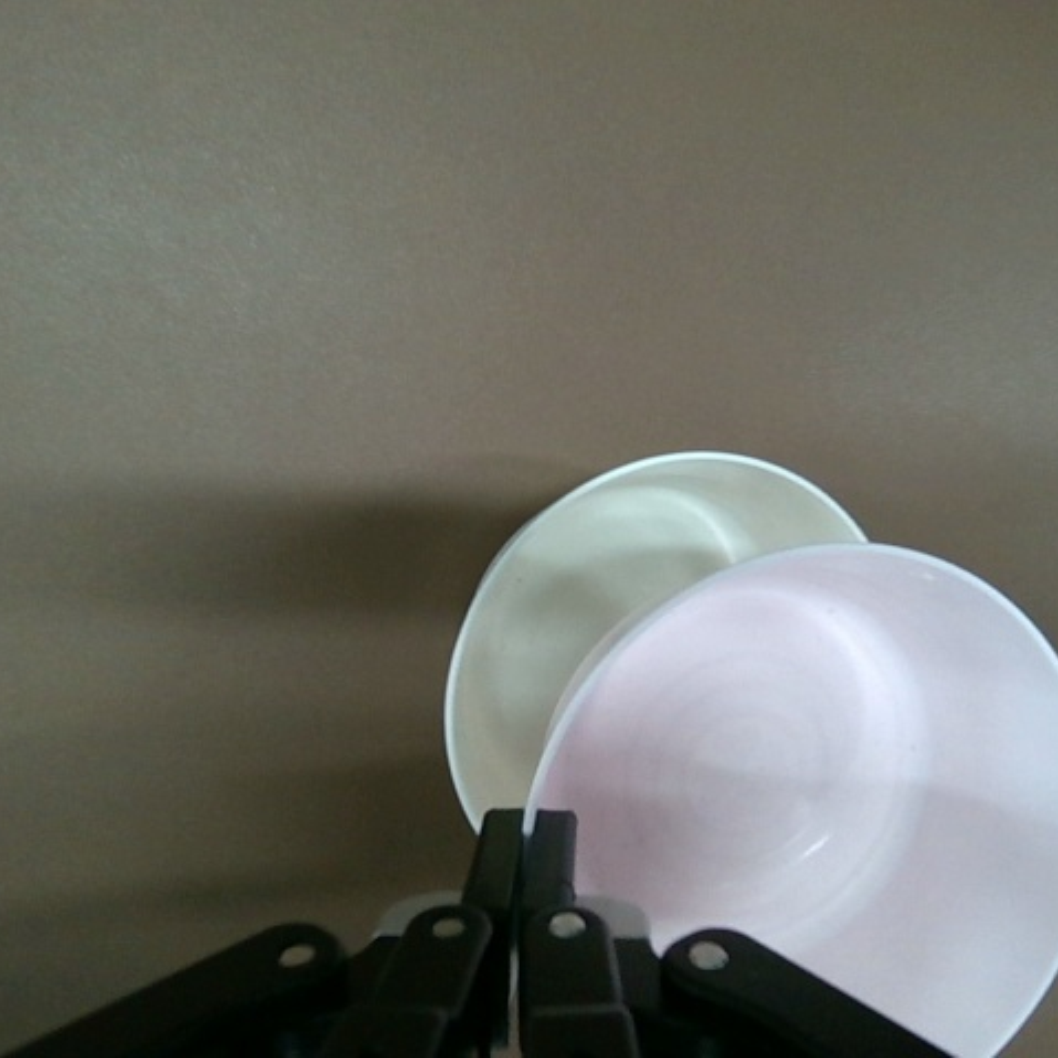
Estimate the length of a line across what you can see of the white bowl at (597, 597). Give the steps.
Real size ≈ 11.6 cm
Edges: (445, 726), (776, 468)
Size in pixels = sqrt((776 - 445)^2 + (726 - 468)^2) = 420 px
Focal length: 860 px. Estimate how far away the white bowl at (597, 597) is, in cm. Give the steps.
Depth = focal length * real size / size in pixels = 860 * 11.6 / 420 = 23.8 cm
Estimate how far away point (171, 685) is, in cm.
21.2
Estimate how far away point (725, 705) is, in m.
0.19
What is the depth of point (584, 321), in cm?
22.5
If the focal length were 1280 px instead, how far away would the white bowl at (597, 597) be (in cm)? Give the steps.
Depth = focal length * real size / size in pixels = 1280 * 11.6 / 420 = 35.4 cm
